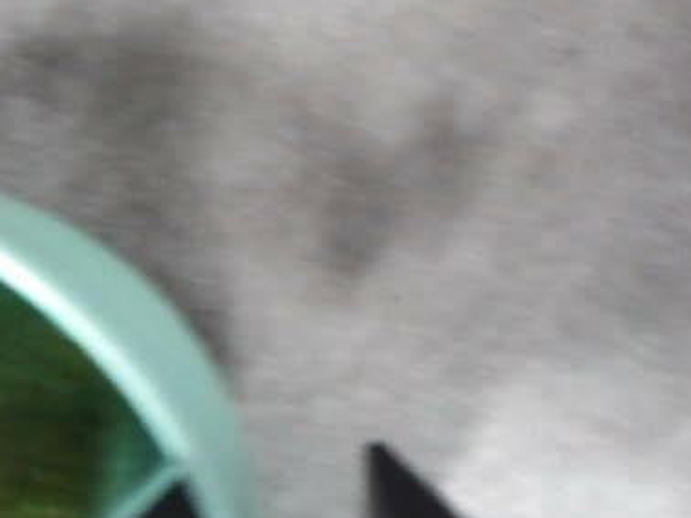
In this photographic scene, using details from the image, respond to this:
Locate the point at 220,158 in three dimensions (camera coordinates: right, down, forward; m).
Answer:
(-0.022, -0.018, 0.143)

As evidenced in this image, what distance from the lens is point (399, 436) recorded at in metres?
0.152

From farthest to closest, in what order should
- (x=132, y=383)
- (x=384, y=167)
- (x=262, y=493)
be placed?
(x=262, y=493) > (x=384, y=167) > (x=132, y=383)

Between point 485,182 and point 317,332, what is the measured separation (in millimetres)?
40

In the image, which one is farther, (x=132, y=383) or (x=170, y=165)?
(x=170, y=165)

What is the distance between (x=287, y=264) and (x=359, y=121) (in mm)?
28

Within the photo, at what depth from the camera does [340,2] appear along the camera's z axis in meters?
0.132

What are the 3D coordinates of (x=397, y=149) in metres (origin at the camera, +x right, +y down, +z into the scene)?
(0.009, -0.018, 0.137)

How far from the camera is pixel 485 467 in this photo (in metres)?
0.150

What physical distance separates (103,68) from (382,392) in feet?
0.249

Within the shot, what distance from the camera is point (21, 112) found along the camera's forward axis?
0.485ft

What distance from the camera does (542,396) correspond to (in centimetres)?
14.4

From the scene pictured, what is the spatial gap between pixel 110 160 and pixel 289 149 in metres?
0.034

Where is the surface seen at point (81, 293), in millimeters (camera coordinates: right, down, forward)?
(-33, 4, 102)

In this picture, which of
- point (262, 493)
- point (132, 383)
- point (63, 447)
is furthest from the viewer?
point (262, 493)

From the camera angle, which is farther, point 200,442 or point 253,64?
point 253,64

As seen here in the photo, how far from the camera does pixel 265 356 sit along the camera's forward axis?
0.500ft

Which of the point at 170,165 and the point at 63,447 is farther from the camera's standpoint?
the point at 170,165

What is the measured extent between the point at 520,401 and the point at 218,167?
0.067 metres

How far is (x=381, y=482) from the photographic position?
108 mm

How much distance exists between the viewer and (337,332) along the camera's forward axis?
14.8cm

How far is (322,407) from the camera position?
15.3 centimetres

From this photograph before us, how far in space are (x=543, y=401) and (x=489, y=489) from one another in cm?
2.0
